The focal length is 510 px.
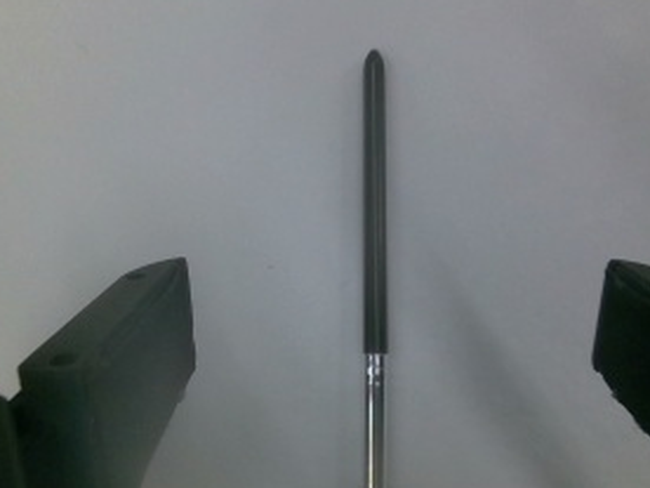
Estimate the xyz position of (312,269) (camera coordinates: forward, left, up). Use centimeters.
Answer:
(17.1, 0.4, -0.9)

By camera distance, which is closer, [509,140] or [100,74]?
[509,140]

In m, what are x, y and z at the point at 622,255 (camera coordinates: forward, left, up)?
(0.155, -0.093, -0.004)

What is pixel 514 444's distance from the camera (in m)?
0.15

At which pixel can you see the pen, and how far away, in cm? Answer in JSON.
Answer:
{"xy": [375, 253], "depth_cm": 16.3}

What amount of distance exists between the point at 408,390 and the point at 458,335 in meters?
0.02

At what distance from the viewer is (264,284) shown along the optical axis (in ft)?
0.57

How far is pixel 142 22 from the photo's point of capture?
0.20 meters

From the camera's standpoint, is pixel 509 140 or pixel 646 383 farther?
pixel 509 140

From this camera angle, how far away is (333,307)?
0.17m

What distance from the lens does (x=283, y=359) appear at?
0.17m

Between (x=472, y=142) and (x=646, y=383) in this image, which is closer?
(x=646, y=383)

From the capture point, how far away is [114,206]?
0.19 meters

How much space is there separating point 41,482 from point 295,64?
0.502 feet

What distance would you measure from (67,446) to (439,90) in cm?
15.1

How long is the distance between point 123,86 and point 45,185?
0.153 ft

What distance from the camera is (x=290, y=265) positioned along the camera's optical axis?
0.17 m

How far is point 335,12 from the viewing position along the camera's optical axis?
0.19 meters
